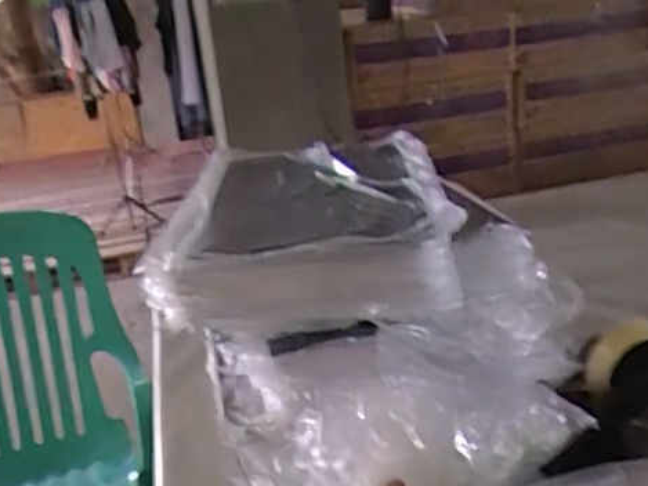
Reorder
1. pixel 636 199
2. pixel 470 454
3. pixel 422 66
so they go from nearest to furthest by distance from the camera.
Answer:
pixel 470 454 < pixel 636 199 < pixel 422 66

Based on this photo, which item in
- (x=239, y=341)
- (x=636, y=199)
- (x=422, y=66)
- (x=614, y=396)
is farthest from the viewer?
(x=422, y=66)

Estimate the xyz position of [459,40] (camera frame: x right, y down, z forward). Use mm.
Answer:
(315, -470, 1790)

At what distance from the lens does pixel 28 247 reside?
2338 mm

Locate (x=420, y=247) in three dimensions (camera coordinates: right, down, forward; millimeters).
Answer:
(94, 5, 749)

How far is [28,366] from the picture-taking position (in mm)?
2069

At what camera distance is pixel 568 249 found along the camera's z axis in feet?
4.66

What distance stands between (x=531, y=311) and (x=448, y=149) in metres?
1.19

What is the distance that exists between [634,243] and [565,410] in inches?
33.87

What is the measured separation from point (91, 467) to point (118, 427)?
121 mm

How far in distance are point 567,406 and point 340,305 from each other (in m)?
0.25

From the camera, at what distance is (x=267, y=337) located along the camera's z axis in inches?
32.55

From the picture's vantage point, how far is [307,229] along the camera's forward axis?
0.92 m

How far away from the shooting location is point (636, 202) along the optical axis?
1.54 meters

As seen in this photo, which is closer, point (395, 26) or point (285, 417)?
point (285, 417)

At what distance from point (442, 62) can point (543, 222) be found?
52.1 cm

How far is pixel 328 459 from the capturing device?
708mm

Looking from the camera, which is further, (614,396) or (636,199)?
(636,199)

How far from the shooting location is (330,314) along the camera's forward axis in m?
0.82

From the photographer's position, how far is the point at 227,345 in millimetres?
875

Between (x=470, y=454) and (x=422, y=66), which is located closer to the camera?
(x=470, y=454)

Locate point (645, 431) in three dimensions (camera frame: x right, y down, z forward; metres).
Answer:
(0.303, 0.178, 0.728)

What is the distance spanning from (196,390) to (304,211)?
1.188 feet
